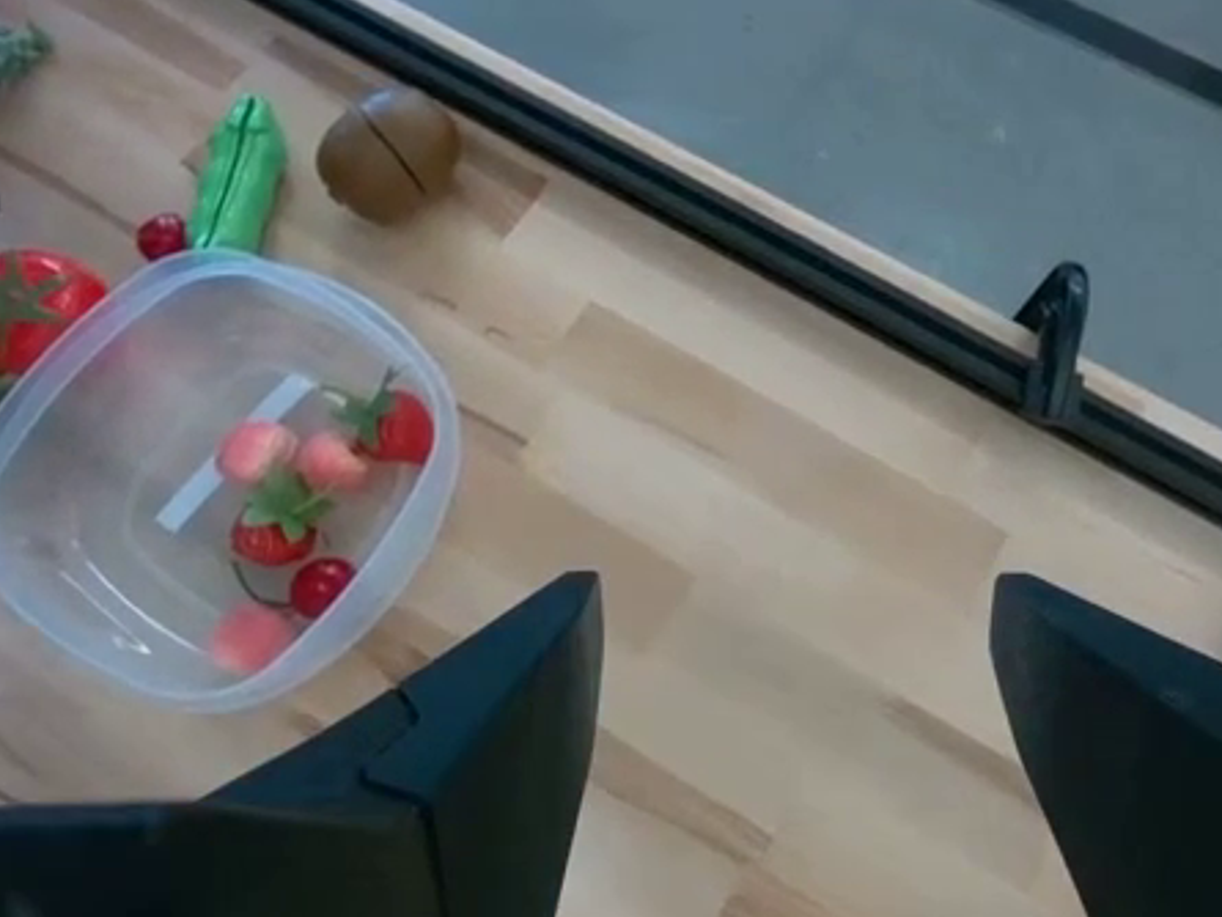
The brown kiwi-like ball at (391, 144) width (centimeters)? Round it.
6 cm.
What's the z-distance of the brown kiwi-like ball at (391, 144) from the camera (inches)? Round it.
16 in.
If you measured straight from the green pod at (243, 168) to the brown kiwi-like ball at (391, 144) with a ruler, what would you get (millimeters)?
76 mm.
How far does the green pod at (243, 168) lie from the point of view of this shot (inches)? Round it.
16 in.
